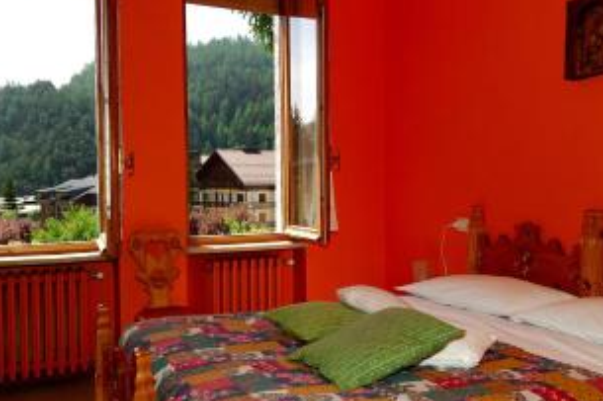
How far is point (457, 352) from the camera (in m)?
2.033
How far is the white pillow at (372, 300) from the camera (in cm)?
273.0
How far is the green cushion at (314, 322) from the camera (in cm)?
249.0
